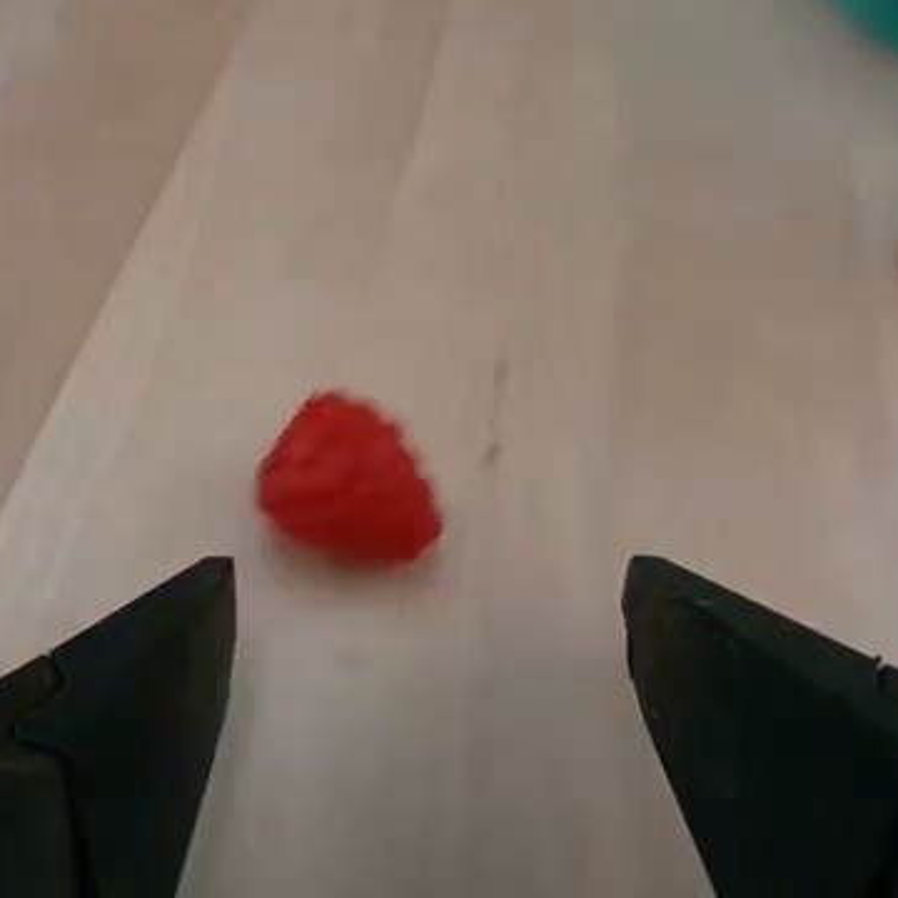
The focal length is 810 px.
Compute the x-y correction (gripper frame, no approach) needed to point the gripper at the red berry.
Left: 0.4 inches and up: 0.5 inches
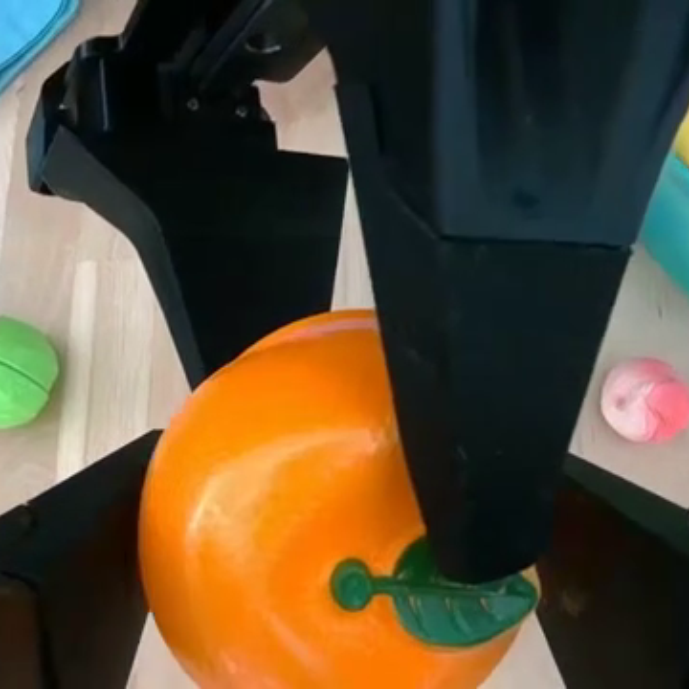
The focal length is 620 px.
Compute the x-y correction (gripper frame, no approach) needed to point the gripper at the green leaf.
Right: 0.3 inches and down: 0.0 inches
